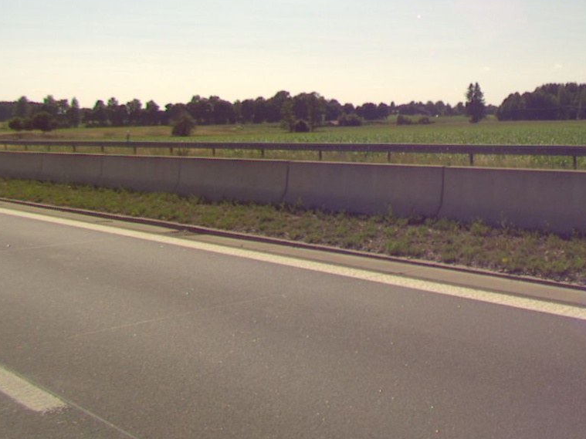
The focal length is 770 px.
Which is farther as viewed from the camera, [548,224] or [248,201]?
[248,201]

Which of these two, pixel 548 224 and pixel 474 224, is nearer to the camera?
pixel 548 224

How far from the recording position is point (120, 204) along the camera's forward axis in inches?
632

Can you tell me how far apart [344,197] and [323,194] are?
53 centimetres

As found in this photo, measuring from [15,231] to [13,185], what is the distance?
30.7 ft

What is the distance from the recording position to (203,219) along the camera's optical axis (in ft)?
42.9

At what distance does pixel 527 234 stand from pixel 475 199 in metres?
1.14

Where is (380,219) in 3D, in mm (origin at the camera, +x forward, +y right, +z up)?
(10934, 1238, -13)

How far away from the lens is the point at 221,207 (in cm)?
1401

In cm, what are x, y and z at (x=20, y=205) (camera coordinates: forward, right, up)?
(1837, -573, 37)

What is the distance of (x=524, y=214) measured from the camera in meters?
9.16

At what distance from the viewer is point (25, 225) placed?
14064 mm

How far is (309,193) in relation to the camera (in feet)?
41.3

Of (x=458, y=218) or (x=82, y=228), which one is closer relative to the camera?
(x=458, y=218)

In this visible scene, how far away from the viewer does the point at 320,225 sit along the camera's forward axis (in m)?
11.1

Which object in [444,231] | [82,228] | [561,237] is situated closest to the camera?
[561,237]

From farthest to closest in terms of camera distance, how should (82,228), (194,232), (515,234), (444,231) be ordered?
(82,228) → (194,232) → (444,231) → (515,234)

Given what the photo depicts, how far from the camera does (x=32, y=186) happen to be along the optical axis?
2090 cm

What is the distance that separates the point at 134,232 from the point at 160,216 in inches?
60.3

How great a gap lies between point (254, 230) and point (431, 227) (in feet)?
9.52

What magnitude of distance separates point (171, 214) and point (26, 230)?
2184 millimetres

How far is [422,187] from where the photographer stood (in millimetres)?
10603

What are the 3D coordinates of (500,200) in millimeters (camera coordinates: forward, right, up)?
(9471, 2594, 210)
